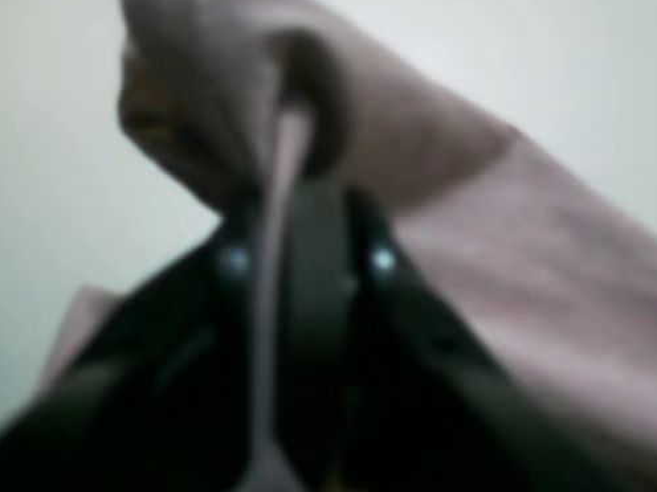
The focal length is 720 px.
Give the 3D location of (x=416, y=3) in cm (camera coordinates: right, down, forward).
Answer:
(2.7, -7.6, 23.1)

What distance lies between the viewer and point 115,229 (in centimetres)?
20.2

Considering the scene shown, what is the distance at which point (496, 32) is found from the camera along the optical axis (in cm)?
22.8

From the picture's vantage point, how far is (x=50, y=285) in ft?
0.642

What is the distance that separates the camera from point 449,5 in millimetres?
231

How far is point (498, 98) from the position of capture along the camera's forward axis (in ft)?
0.717

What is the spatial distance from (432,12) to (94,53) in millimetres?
106

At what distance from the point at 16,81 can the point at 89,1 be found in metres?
0.036

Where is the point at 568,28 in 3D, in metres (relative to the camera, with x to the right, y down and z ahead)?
(0.073, -0.067, 0.228)

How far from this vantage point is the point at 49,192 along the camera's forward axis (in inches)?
8.10

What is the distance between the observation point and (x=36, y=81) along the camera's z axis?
0.219 m

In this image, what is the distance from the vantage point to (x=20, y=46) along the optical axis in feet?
0.734

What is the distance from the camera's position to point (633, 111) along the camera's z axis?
0.218 metres

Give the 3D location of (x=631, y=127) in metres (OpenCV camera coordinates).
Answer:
(0.087, -0.034, 0.216)
